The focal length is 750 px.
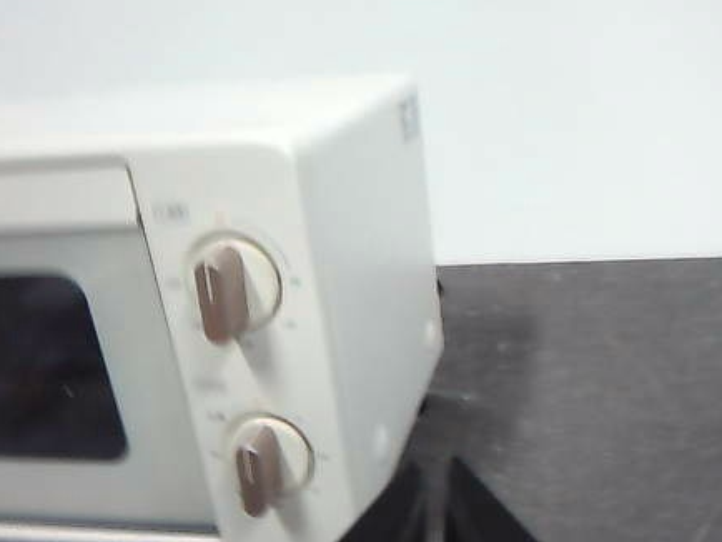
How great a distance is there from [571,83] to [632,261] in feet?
0.574

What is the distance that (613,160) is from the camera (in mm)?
670

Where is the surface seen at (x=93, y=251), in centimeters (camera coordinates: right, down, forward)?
(-10.1, -0.7, 29.8)

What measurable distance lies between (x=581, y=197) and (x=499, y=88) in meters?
0.125

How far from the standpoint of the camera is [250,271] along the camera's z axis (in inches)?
10.96

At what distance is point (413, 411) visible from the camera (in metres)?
0.405

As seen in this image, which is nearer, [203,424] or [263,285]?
[263,285]

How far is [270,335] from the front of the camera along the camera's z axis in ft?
0.941

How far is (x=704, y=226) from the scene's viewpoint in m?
0.672

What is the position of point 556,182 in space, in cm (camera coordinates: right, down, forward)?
(18.2, -8.3, 69.0)

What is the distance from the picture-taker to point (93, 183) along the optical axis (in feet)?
0.936

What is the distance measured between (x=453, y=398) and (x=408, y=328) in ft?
0.357

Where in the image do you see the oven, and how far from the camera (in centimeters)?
(220, 338), 27.3 centimeters

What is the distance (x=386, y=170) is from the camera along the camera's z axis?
0.367 metres

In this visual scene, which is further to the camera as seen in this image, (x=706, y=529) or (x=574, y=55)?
(x=574, y=55)

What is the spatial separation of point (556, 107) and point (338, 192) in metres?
0.427

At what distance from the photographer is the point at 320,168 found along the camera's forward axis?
0.279 m

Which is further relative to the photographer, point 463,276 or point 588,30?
point 463,276
